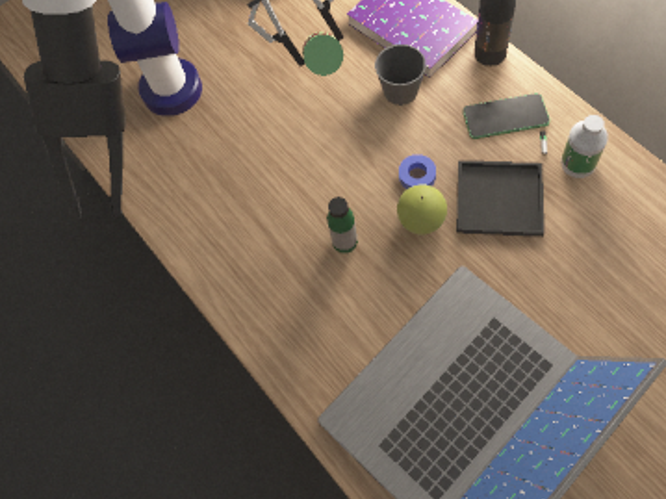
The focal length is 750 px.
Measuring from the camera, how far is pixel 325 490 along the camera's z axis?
167.4 cm

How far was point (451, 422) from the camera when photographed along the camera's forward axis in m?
1.101

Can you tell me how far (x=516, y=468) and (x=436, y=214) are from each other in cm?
39.8

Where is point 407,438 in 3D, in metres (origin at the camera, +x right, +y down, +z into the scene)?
(0.108, 0.274, 1.097)

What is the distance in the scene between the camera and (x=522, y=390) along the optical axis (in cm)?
110.8

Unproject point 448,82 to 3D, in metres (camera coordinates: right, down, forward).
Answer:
(0.211, -0.306, 1.355)

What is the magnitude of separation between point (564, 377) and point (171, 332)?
1058 millimetres

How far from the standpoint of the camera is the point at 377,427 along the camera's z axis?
3.635ft

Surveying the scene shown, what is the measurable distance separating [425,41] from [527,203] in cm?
36.3

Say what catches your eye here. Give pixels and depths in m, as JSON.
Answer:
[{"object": "bottle", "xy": [585, 147], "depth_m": 1.173}, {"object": "book", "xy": [412, 21], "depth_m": 1.383}, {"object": "tray", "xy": [499, 199], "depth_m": 1.247}]

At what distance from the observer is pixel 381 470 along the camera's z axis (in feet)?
3.555

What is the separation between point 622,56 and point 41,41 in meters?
1.288

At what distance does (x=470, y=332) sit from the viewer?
45.33 inches

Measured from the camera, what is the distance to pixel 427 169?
4.149 ft

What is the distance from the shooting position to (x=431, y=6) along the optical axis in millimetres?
1393
